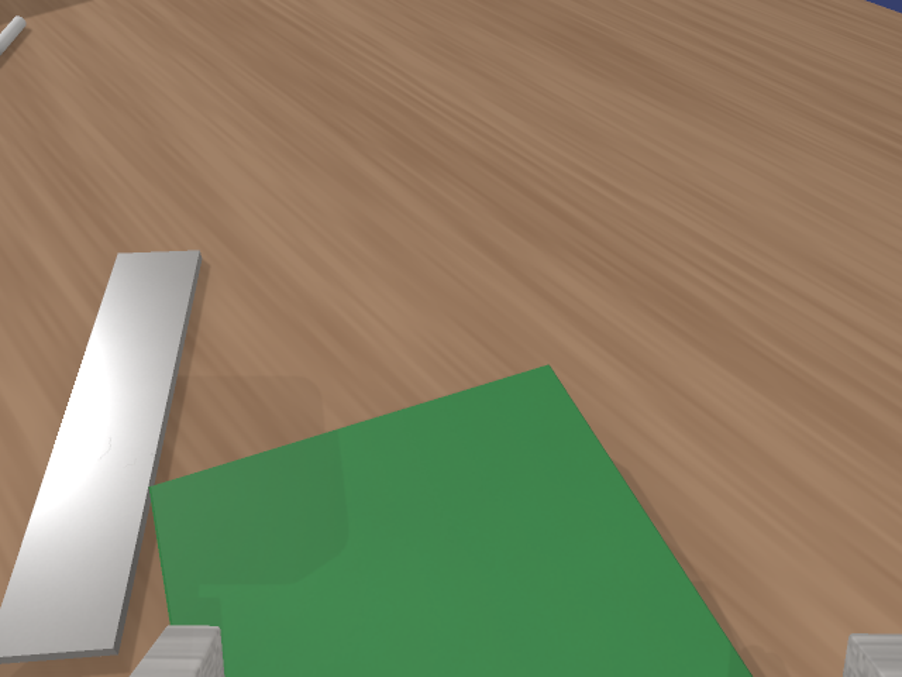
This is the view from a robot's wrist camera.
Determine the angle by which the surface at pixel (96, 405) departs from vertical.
90°
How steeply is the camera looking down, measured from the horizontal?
47°
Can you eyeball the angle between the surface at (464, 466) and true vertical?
90°
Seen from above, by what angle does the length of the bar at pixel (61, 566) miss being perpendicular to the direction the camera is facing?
85°
